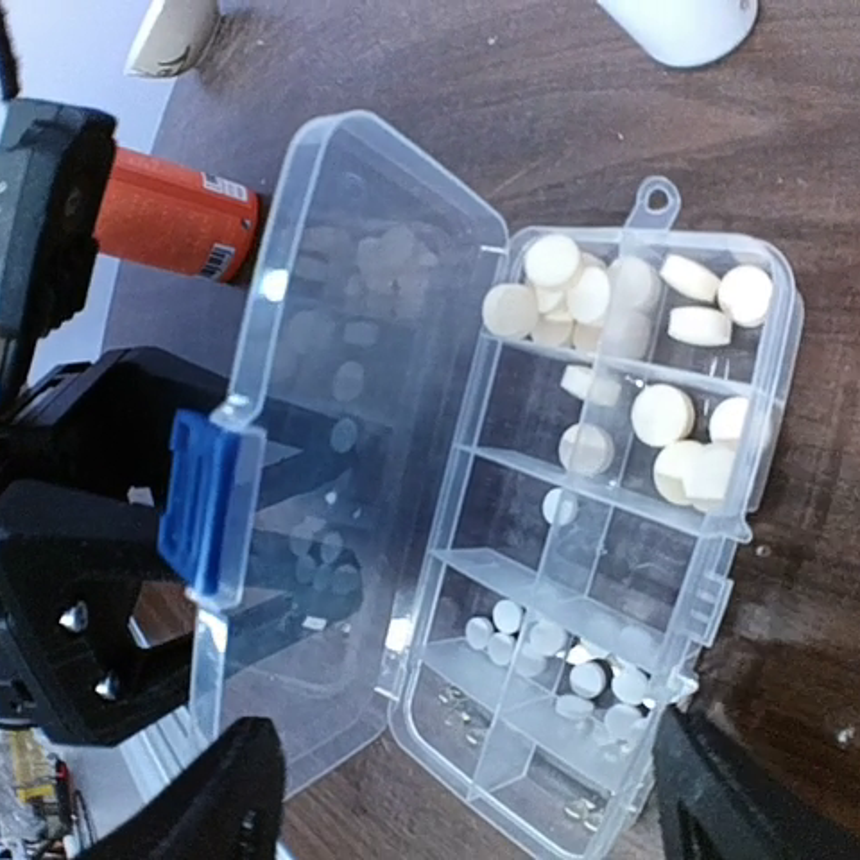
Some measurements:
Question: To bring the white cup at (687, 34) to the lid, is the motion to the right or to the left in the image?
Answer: Left

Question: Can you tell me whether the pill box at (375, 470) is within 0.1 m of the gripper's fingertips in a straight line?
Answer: Yes

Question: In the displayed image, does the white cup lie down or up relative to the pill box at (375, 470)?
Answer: Up

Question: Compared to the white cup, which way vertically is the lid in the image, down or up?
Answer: Down

